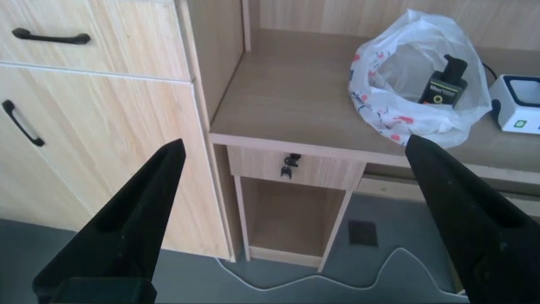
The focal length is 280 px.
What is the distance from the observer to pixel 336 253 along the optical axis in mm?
983

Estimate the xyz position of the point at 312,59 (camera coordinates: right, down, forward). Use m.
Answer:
(0.102, -0.218, 0.672)

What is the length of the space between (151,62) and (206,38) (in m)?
0.096

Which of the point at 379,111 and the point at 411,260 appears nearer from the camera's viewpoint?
the point at 379,111

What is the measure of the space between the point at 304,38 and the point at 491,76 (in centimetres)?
43.9

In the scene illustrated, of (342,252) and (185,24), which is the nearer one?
(185,24)

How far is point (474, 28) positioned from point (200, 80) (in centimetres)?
67.9

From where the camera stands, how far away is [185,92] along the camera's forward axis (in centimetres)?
45.3

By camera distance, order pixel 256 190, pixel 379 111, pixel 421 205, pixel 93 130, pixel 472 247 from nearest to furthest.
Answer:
pixel 472 247 → pixel 379 111 → pixel 93 130 → pixel 256 190 → pixel 421 205

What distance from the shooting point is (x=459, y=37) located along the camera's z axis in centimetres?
56.4

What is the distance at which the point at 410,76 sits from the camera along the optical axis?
612 millimetres

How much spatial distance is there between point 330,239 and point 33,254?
96.4 cm

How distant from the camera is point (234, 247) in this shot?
86.8cm

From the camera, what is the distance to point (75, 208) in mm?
812

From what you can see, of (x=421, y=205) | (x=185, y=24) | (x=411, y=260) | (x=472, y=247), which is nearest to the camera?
(x=472, y=247)

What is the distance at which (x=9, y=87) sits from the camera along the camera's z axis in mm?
502

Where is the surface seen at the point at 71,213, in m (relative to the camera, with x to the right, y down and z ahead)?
(-0.593, 0.183, 0.837)

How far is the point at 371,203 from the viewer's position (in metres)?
1.094

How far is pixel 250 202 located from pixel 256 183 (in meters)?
0.075

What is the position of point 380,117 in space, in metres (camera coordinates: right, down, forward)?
(0.194, -0.060, 0.497)

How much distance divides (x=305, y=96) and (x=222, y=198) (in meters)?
0.300

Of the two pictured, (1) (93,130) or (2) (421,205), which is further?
(2) (421,205)

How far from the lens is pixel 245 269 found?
94.2 cm
